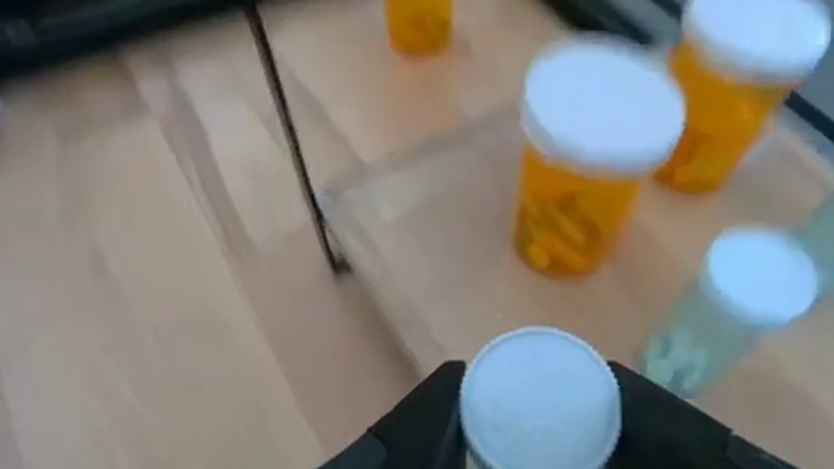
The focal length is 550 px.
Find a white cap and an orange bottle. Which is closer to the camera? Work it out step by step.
White cap: pixel (602, 103), depth ~ 15.0 cm
Orange bottle: pixel (758, 31), depth ~ 17.1 cm
Depths: 15.0 < 17.1
Closer: white cap
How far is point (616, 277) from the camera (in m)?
0.202
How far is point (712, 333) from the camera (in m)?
0.146
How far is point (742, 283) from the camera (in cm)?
13.0
